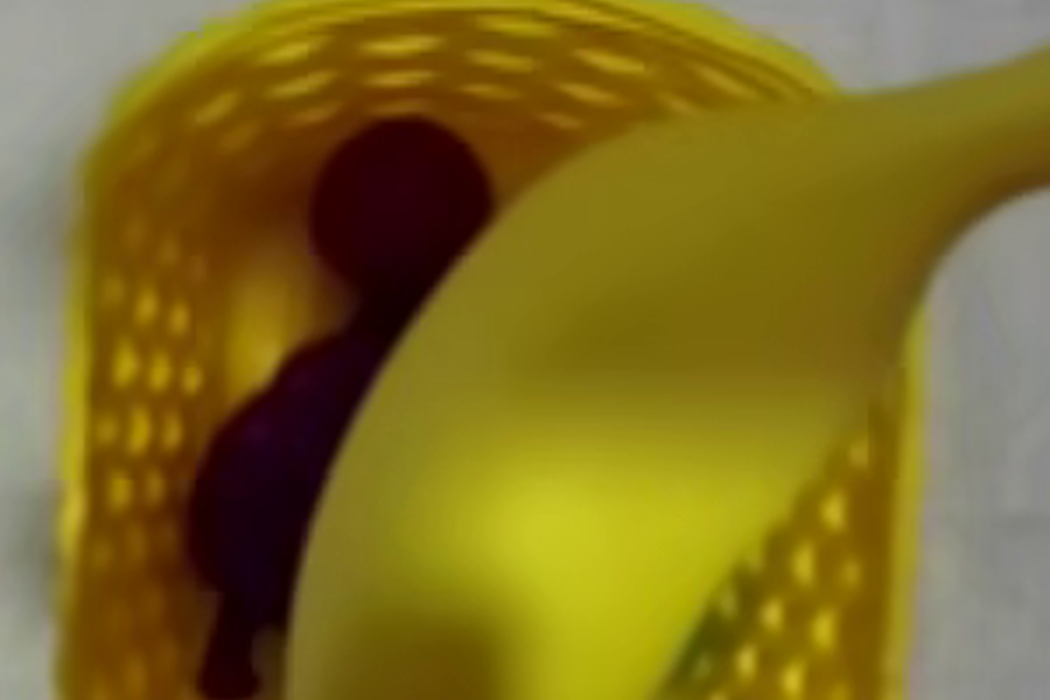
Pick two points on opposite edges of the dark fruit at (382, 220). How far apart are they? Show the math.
Physical size ~ 4.4 cm
Endpoints: (339, 272), (454, 135)
Size in pixels = sqrt((454 - 339)**2 + (272 - 135)**2) = 179 px
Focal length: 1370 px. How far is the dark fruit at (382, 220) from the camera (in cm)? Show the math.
Depth = focal length * physical size / size in pixels = 1370 * 4.4 / 179 = 33.7 cm
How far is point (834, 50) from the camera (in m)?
0.387
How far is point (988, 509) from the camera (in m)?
0.399
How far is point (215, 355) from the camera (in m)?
0.349
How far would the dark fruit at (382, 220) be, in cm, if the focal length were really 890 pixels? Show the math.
Depth = focal length * physical size / size in pixels = 890 * 4.4 / 179 = 21.9 cm
